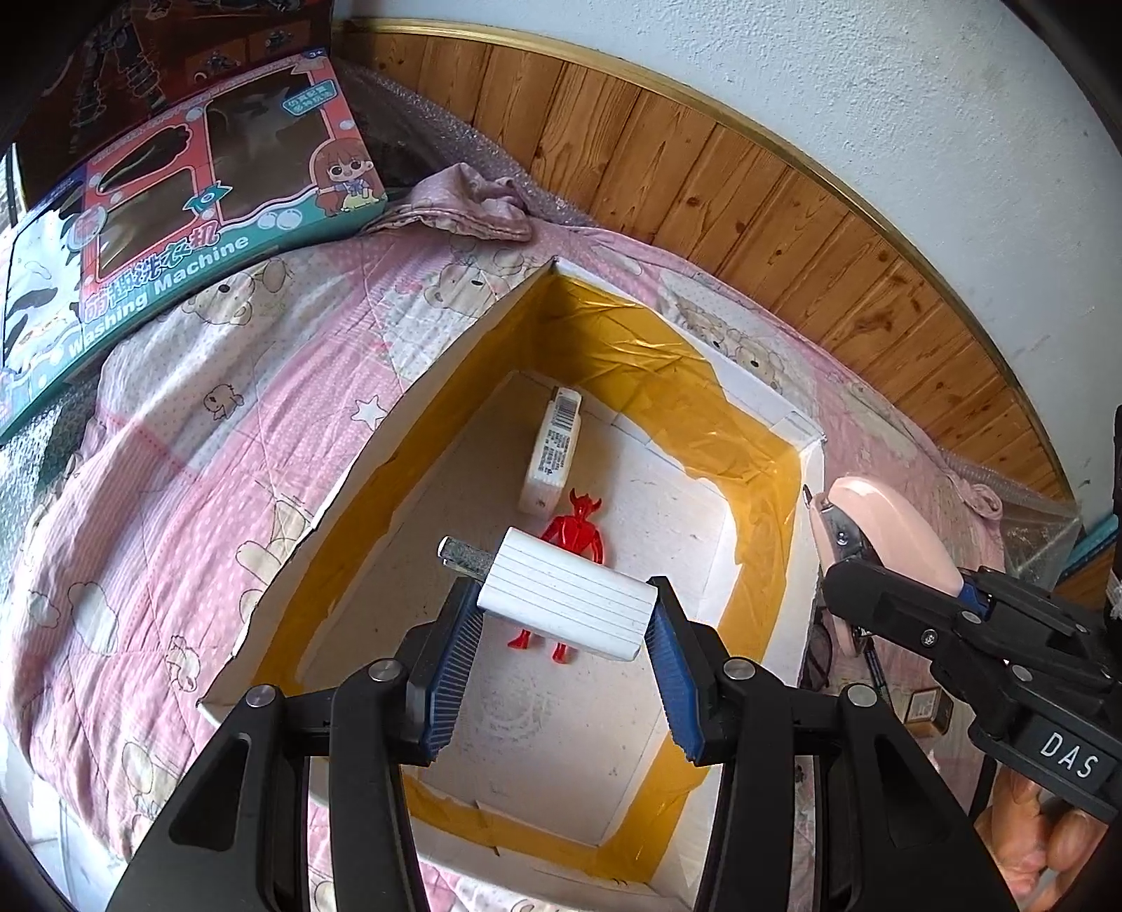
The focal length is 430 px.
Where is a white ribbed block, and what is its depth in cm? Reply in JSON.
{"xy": [555, 593], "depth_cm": 10.2}
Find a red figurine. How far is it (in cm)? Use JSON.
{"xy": [574, 533], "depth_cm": 28.9}
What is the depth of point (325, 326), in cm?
32.0
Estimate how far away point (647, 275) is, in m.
0.479
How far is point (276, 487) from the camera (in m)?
0.254
